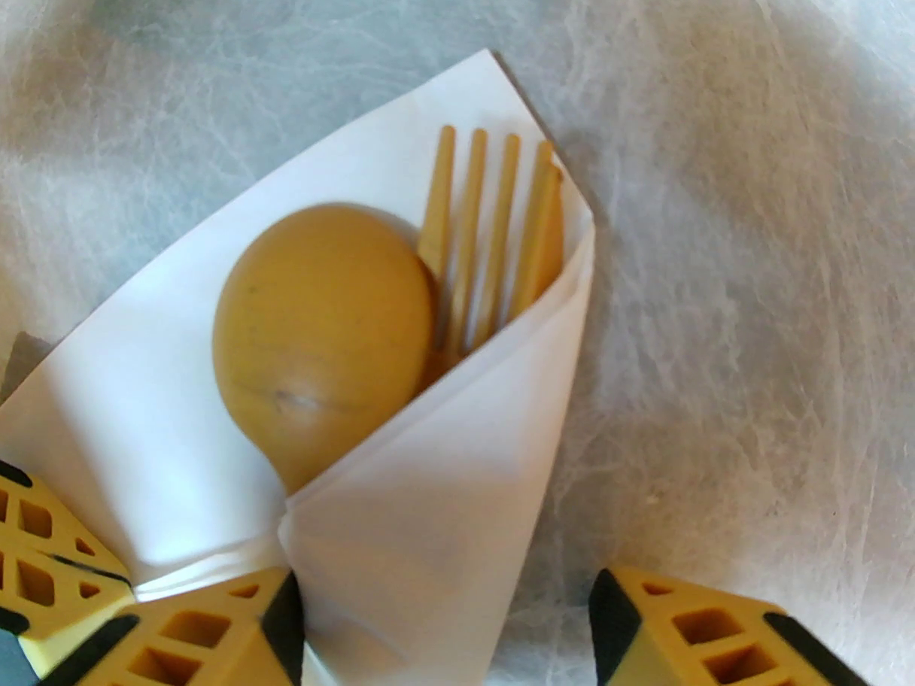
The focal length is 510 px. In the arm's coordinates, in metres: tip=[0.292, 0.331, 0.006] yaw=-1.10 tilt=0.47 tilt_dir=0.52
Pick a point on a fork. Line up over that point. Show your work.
Fork: pixel (542, 243)
Going straight down, the gripper lands at: (450, 579)
Error right in the image ≈ 0.016 m
Error up in the image ≈ 0.064 m
Image right, in the arm's axes = (cos(yaw), sin(yaw)) = (cos(-1.10), sin(-1.10)) = (0.454, -0.891)
Image up, in the arm's axes = (-sin(yaw), cos(yaw)) = (0.891, 0.454)
Move = error right × image right + error up × image up = 0.016 × (0.454, -0.891) + 0.064 × (0.891, 0.454) = (0.064, 0.015) m
Target = tip + move = (0.292, 0.331) + (0.064, 0.015) = (0.356, 0.346) m
Distance to move = √(0.064² + 0.015²) = 0.066 m
Lined up already (within 0.02 m)? 0.066 ≥ 0.02, so no
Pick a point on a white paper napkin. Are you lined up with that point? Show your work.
White paper napkin: pixel (405, 545)
Going straight down, the gripper lands at: (450, 579)
Error right in the image ≈ -0.007 m
Error up in the image ≈ 0.015 m
Image right, in the arm's axes = (cos(yaw), sin(yaw)) = (cos(-1.10), sin(-1.10)) = (0.454, -0.891)
Image up, in the arm's axes = (-sin(yaw), cos(yaw)) = (0.891, 0.454)
Move = error right × image right + error up × image up = -0.007 × (0.454, -0.891) + 0.015 × (0.891, 0.454) = (0.010, 0.013) m
Target = tip + move = (0.292, 0.331) + (0.010, 0.013) = (0.302, 0.344) m
Distance to move = √(0.010² + 0.013²) = 0.016 m
Lined up (within 0.02 m)? 0.016 < 0.02, so yes
